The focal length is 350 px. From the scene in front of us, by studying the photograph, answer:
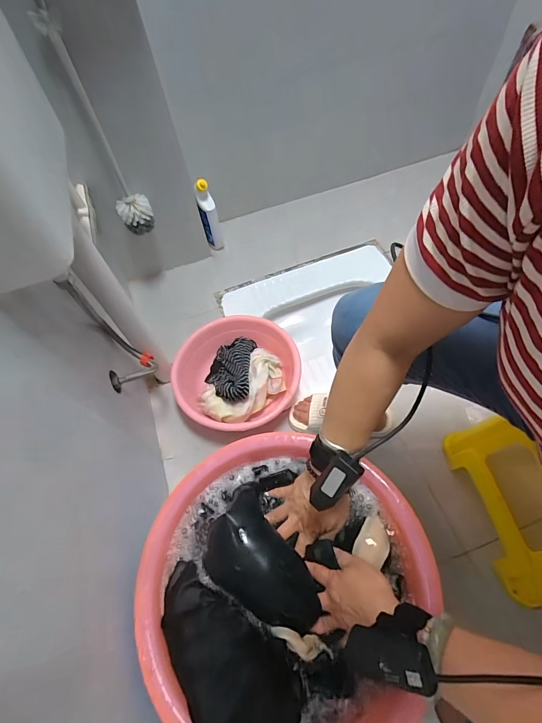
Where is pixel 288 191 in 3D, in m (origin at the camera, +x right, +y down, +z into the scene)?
(0.058, -0.567, 1.164)

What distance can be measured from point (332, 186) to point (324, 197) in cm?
4.3

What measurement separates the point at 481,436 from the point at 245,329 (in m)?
0.57

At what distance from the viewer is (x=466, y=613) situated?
1.892 ft

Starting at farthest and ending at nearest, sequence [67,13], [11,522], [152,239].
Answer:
[152,239], [67,13], [11,522]

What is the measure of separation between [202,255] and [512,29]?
3.759ft

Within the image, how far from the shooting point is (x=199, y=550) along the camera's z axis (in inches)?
17.77

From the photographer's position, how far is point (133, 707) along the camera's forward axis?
51.9cm

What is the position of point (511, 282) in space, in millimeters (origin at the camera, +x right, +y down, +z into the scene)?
(173, -57, 250)

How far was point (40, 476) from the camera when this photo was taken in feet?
2.17

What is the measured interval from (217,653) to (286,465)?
22.4 cm

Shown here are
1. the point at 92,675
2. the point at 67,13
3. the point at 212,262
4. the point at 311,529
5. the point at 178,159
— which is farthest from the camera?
the point at 212,262

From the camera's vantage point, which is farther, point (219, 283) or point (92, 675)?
point (219, 283)

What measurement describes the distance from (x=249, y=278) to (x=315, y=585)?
1047 millimetres

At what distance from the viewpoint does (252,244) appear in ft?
3.99

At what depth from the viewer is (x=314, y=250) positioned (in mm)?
1336

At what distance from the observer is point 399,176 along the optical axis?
4.154 ft

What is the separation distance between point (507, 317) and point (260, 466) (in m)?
0.37

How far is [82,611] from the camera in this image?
0.60m

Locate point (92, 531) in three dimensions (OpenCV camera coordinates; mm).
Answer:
(-346, 331, 677)

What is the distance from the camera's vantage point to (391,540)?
1.448ft

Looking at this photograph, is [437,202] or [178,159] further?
[178,159]

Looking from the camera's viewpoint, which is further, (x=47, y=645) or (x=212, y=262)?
(x=212, y=262)
